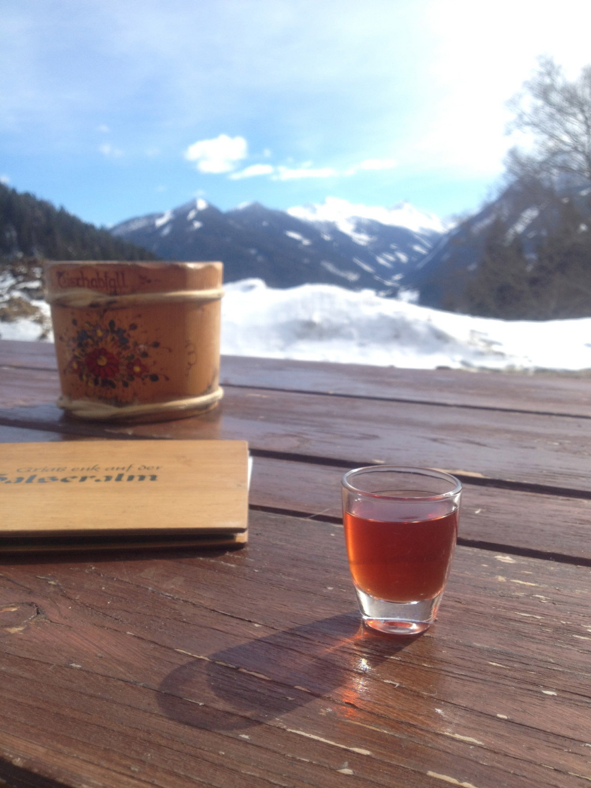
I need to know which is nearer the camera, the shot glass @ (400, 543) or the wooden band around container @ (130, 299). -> The shot glass
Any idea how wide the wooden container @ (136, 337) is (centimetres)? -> Roughly 13 cm
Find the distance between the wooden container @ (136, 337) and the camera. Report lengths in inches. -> Roughly 25 in
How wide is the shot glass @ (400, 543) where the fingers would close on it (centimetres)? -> Roughly 5 cm
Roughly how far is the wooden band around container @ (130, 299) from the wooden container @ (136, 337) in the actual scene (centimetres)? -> Roughly 3 cm
